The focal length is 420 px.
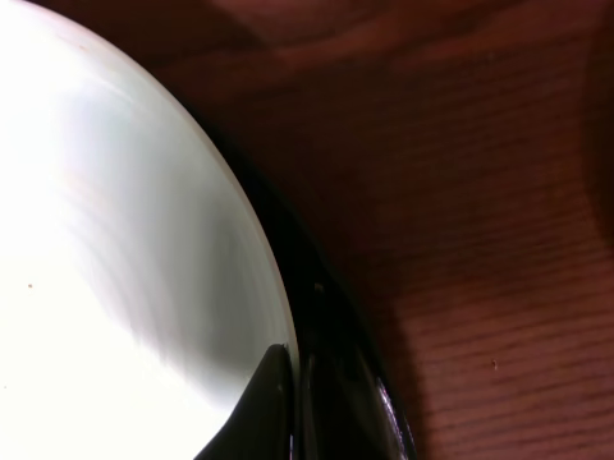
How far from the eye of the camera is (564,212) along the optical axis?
0.415 ft

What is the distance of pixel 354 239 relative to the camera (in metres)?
0.13

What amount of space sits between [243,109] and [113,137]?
0.04 meters

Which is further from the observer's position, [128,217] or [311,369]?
[128,217]

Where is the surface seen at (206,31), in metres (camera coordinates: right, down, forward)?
(-0.030, -0.060, 0.123)

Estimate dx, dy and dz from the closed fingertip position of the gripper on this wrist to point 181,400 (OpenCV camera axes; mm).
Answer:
(-34, 17, 29)

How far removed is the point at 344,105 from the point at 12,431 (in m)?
0.15

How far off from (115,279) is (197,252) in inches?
1.14

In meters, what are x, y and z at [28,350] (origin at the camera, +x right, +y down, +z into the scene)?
(-0.090, 0.039, 0.130)

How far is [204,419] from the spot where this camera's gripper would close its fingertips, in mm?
44

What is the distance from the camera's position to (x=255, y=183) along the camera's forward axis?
122 millimetres

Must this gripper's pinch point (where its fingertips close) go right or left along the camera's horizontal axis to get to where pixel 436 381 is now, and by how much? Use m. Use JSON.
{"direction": "right", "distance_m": 0.045}

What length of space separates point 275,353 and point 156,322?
0.177 ft

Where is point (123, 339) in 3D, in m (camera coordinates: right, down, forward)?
(-0.057, 0.034, 0.126)

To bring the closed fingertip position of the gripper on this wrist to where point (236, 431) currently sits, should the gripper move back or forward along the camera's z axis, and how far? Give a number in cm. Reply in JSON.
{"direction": "back", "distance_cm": 3.6}

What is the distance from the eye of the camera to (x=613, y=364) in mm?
131

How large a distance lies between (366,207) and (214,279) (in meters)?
0.05

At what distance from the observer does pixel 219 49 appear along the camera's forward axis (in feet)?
0.41

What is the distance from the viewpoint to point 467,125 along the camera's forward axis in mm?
125

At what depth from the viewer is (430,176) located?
0.415 feet

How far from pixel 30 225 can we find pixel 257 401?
0.334 ft

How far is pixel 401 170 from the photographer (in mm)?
126

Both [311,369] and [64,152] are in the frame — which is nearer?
[311,369]

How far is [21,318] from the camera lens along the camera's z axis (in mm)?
129
